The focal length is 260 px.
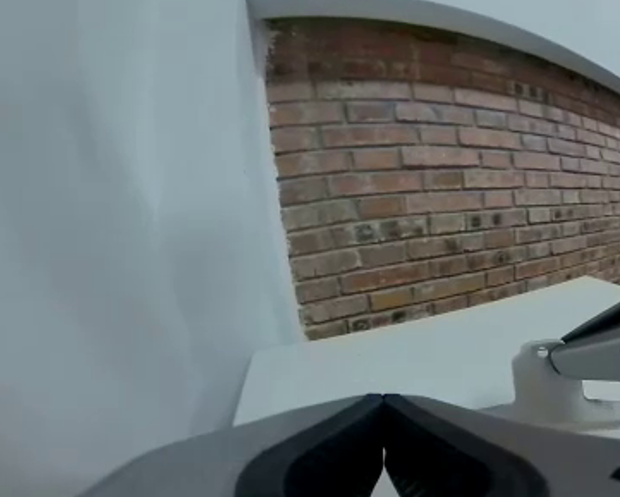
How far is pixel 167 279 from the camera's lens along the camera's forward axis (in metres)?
0.40

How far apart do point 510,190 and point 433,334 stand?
1.847ft

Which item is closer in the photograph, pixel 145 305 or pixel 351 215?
pixel 145 305

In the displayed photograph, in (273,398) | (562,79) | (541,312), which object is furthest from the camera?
(562,79)

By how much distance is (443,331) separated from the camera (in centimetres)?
38.3

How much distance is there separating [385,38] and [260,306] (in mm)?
704

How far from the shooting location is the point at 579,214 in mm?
631

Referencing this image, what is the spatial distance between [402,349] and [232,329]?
0.28 m

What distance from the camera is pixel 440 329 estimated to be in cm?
39.1

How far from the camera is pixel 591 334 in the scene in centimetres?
10.6

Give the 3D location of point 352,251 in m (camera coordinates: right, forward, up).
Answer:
(0.103, 0.628, -0.008)

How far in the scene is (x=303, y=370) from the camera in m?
0.36

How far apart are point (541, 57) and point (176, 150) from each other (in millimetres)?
1033

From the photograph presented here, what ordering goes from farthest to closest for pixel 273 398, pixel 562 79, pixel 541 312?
pixel 562 79
pixel 541 312
pixel 273 398

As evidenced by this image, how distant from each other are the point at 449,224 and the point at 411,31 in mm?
546

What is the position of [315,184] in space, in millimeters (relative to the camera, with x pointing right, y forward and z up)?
(9, 606, 148)

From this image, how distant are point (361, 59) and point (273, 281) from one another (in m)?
0.57

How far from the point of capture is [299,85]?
57.7 centimetres

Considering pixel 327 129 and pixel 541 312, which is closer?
pixel 541 312

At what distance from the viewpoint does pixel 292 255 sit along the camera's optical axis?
624 mm

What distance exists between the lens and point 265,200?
0.52m

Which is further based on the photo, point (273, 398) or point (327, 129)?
point (327, 129)

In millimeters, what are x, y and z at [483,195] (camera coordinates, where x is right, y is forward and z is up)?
(479, 618, 162)
